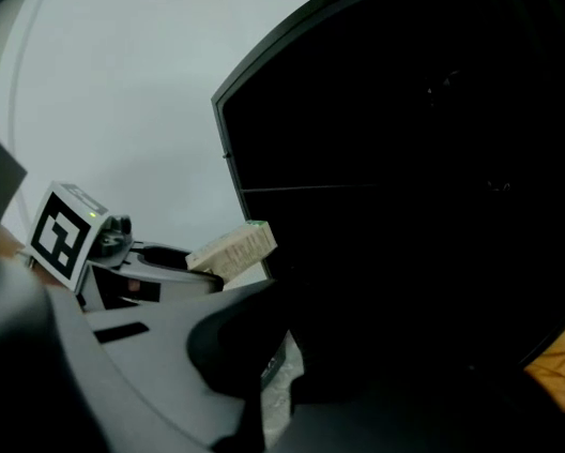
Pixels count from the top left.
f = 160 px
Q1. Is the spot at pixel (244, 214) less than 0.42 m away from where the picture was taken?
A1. yes

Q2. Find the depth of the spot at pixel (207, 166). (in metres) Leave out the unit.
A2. 0.564

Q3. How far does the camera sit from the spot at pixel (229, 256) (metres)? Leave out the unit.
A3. 0.186

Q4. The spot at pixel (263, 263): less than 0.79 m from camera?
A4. yes

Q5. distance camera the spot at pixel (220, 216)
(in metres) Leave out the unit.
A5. 0.634

